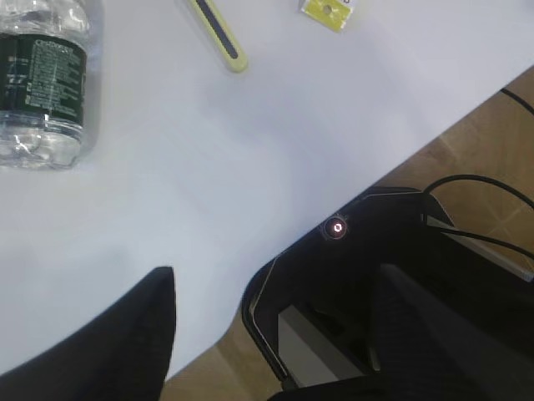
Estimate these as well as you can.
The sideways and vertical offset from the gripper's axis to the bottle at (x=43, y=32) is 14.9 cm to the left and 6.9 cm up.
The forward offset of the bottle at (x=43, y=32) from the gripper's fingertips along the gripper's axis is 18.5 cm.
